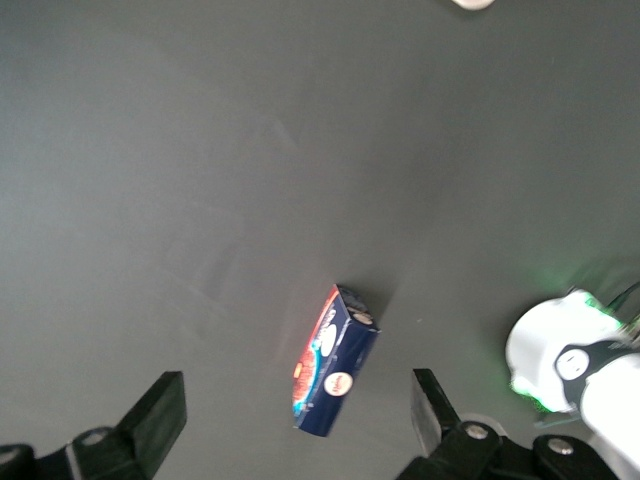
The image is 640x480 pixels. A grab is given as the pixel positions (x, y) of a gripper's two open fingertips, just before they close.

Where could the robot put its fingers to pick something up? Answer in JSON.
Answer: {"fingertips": [[292, 382], [363, 374]]}

